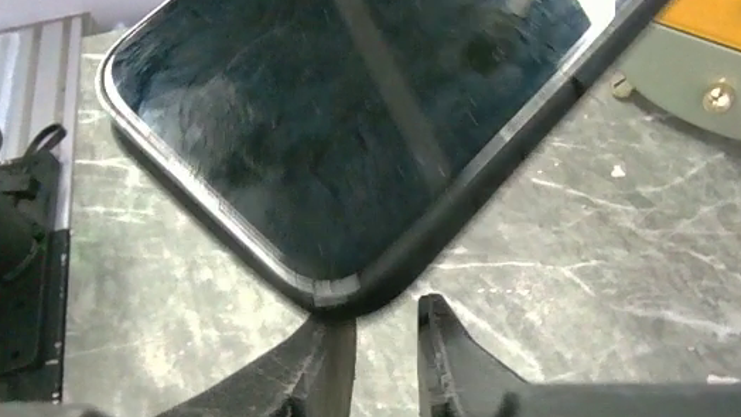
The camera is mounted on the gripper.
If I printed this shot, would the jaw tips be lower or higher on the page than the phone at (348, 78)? Lower
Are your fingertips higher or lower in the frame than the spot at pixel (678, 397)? Higher
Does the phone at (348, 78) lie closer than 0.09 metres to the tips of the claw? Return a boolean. True
